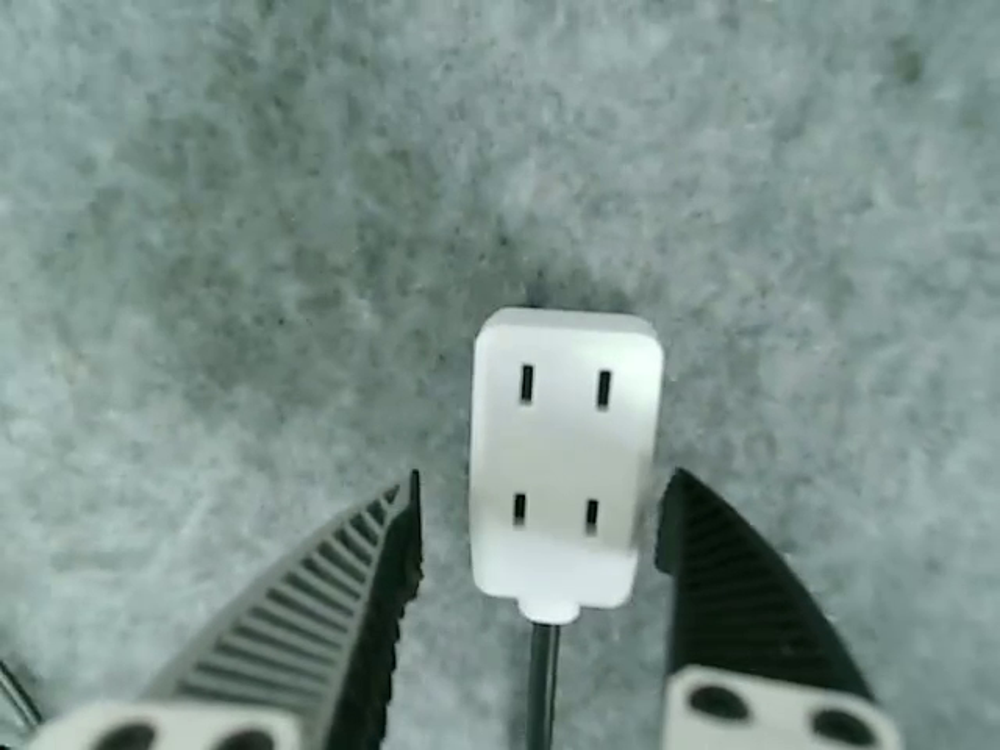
Carrying the white plug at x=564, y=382 to the grey felt means a horizontal move to the left in the frame.
Considering only the image's vertical axis, the way the grey felt lies from the white plug is up.
